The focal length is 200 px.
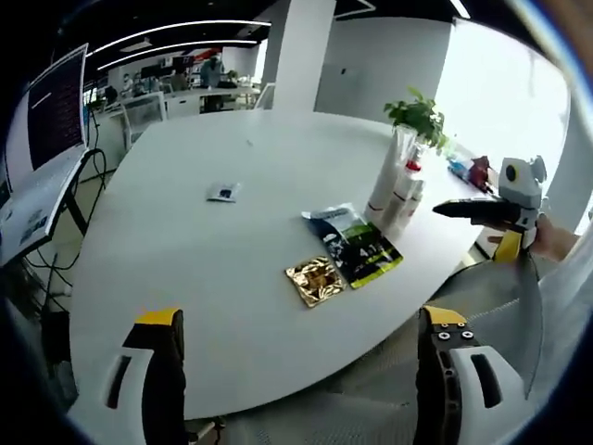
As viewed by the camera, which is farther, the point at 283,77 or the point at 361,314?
the point at 283,77

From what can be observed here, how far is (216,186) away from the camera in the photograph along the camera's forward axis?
0.374 meters

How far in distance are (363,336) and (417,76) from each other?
2.987 m

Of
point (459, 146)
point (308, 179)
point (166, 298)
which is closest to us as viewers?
point (166, 298)

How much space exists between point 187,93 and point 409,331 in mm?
2992

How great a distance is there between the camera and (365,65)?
2262 mm

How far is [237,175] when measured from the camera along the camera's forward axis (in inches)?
16.42

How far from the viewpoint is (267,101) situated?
7.979ft

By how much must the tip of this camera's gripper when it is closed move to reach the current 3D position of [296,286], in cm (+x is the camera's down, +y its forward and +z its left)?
(3.2, 11.7, 0.3)

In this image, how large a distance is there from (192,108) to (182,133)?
1.657m

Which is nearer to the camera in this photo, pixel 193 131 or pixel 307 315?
pixel 307 315

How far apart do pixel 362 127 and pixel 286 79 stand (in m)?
2.013

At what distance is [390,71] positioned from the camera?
2.005 meters

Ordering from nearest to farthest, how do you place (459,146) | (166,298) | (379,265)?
(166,298), (379,265), (459,146)

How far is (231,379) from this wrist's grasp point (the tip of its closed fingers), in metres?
0.130

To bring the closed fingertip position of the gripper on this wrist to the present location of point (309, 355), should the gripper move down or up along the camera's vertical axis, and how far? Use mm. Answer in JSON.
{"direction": "down", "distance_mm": 94}

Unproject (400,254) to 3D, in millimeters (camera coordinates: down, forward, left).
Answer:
(55, 306, -173)

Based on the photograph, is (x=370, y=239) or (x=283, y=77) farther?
(x=283, y=77)

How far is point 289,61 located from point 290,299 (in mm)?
3039

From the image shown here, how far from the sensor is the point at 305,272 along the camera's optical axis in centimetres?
26.0

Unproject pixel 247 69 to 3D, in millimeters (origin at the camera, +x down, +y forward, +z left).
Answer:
(-4114, 3982, 1427)

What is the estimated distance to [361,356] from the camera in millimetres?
183

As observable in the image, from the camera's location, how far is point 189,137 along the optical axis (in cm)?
58.0

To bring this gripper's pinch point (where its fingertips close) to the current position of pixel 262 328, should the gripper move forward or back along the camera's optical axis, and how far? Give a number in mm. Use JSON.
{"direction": "forward", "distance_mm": 70}

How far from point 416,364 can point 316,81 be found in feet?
10.979

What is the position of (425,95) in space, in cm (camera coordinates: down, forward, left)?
(-165.4, 177.6, -163.6)

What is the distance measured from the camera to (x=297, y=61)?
2.145 metres
